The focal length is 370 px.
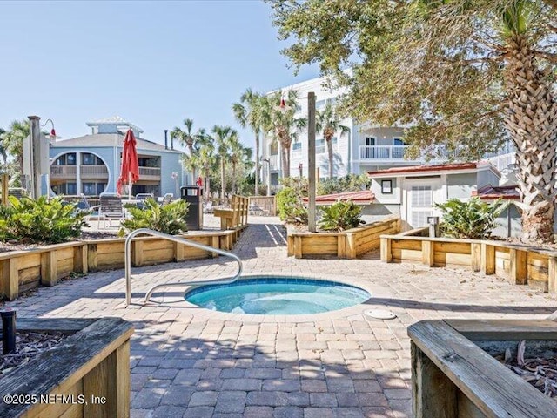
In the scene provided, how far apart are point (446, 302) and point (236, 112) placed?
84.0 feet

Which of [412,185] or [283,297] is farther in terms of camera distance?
[412,185]

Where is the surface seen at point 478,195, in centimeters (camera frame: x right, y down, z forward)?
(513, -35, 948)

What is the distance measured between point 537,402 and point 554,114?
6.72 meters

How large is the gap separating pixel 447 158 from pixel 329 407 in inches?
349

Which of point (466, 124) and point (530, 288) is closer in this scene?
point (530, 288)

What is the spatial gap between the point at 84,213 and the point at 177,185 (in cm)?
2749

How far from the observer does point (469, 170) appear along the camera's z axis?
976 cm

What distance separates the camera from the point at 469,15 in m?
4.60

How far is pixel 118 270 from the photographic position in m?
6.63

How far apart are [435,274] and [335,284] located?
5.81ft

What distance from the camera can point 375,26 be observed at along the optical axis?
21.1ft

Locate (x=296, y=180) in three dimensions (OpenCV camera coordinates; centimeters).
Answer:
(77, -123, 1600)

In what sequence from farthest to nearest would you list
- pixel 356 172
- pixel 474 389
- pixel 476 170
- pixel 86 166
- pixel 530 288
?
1. pixel 86 166
2. pixel 356 172
3. pixel 476 170
4. pixel 530 288
5. pixel 474 389

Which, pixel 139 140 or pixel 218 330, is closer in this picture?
pixel 218 330

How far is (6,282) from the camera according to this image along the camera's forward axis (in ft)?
15.5

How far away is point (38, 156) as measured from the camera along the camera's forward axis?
703 cm

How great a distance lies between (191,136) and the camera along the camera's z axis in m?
35.1

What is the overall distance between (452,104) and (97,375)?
25.7 feet

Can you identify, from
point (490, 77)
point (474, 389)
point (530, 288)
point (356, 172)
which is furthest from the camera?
point (356, 172)

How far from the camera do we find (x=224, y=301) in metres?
5.82

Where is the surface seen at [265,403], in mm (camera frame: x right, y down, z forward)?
(-82, 1263, 2396)

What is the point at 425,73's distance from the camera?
579 cm
